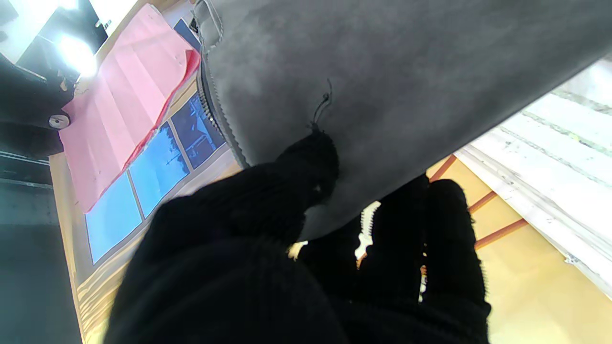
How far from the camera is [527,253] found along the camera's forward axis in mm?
426

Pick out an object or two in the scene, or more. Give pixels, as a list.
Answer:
- grey fabric (406, 85)
- pink sheet (115, 110)

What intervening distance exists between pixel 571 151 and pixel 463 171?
27.8 cm

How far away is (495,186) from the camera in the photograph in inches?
17.11

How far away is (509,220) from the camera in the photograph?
44.6 centimetres

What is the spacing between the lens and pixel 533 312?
1.316 ft

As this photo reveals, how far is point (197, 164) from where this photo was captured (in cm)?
67.9

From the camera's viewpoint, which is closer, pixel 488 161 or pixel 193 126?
pixel 488 161

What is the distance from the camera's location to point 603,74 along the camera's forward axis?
5.74 inches

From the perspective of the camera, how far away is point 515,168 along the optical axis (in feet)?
1.080

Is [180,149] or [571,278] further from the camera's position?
[180,149]

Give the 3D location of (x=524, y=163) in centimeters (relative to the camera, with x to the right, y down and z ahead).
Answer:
(25.5, -1.3, 29.9)

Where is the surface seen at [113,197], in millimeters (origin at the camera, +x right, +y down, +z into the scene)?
(-576, 69, 782)

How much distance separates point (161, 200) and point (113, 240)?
0.203m

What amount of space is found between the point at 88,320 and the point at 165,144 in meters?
0.509

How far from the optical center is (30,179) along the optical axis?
7.592 ft

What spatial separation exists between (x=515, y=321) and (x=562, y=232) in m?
0.162

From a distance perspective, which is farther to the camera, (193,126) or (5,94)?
(193,126)
